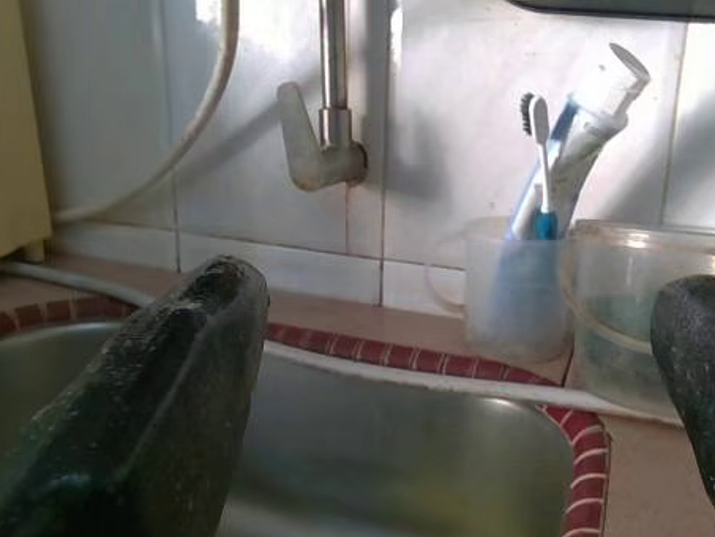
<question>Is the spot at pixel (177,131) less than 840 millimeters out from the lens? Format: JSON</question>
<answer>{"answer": true}</answer>
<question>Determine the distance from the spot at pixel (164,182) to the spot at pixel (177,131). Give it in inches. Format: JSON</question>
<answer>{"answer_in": 1.7}</answer>
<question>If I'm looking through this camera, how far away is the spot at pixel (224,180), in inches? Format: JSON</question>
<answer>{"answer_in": 20.1}</answer>
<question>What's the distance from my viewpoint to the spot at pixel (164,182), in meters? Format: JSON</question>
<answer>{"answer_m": 0.533}</answer>
